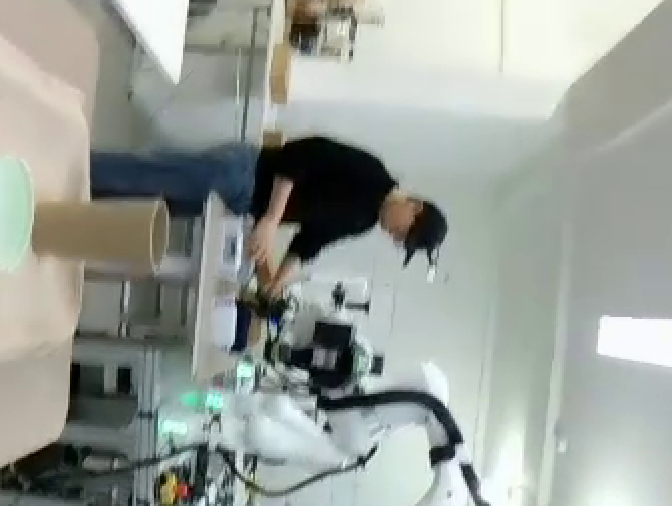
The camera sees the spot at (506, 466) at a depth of 419 cm.
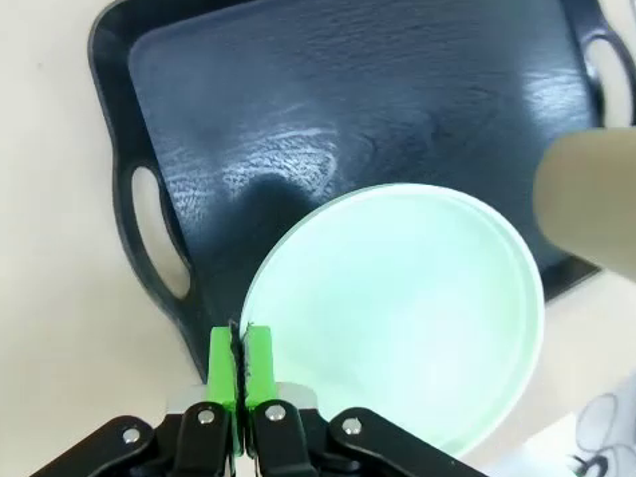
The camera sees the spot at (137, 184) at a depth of 29 cm.
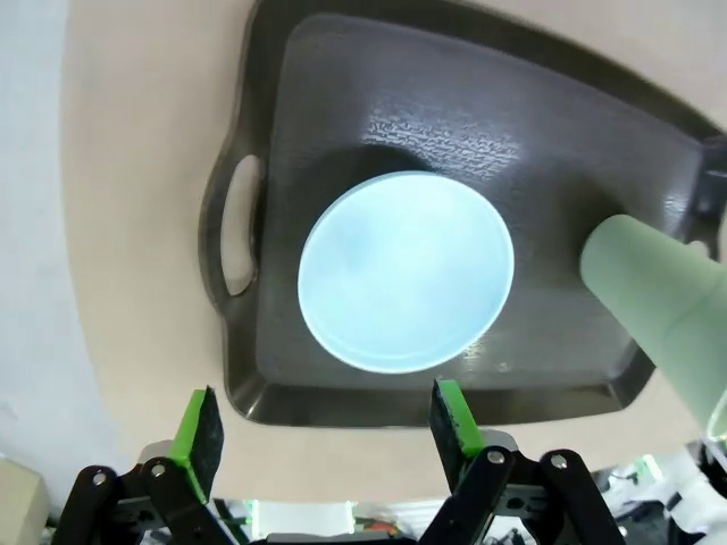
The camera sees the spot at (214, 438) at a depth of 12 cm.
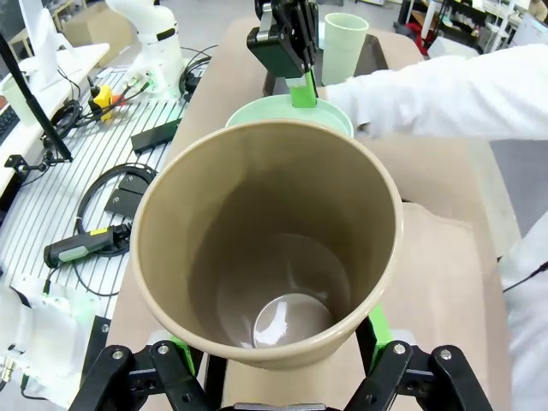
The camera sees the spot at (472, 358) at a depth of 35 cm.
